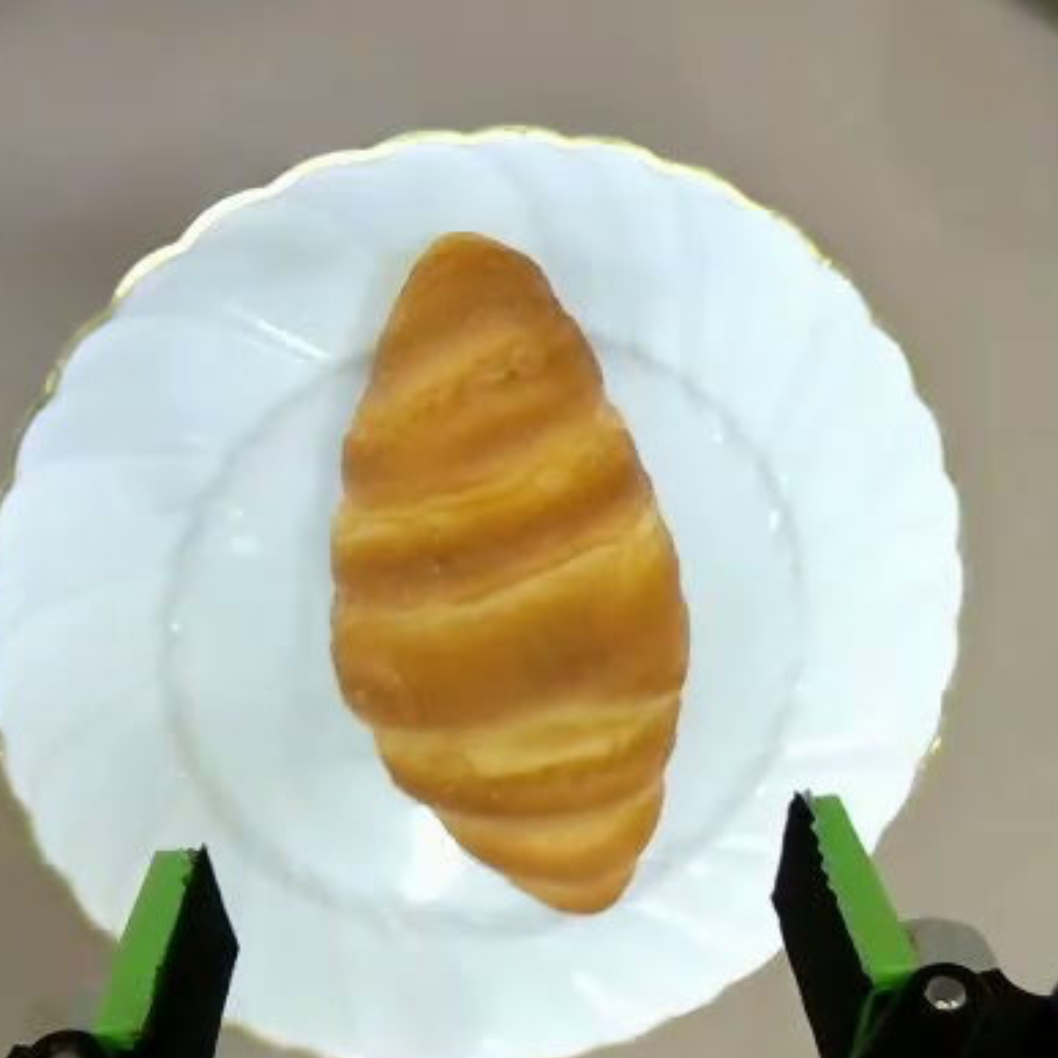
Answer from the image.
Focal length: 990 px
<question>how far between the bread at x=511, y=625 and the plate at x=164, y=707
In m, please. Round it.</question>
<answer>0.08 metres</answer>
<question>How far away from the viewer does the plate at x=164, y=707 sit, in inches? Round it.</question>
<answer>8 inches</answer>
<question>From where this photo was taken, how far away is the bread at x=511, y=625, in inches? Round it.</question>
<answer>7 inches</answer>
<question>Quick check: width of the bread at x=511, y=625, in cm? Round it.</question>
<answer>6 centimetres</answer>
